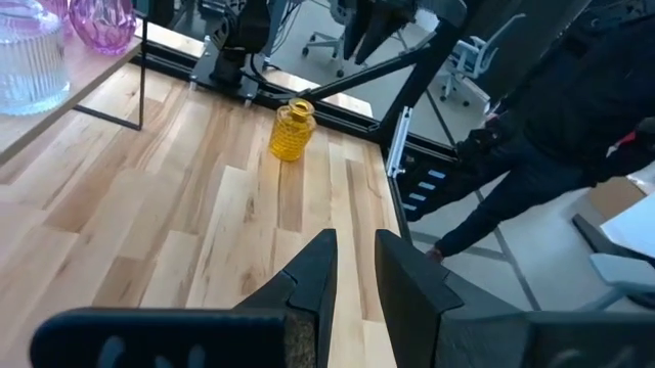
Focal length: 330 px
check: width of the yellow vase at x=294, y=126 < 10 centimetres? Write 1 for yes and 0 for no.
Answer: 1
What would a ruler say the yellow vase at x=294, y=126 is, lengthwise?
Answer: Around 10.9 centimetres.
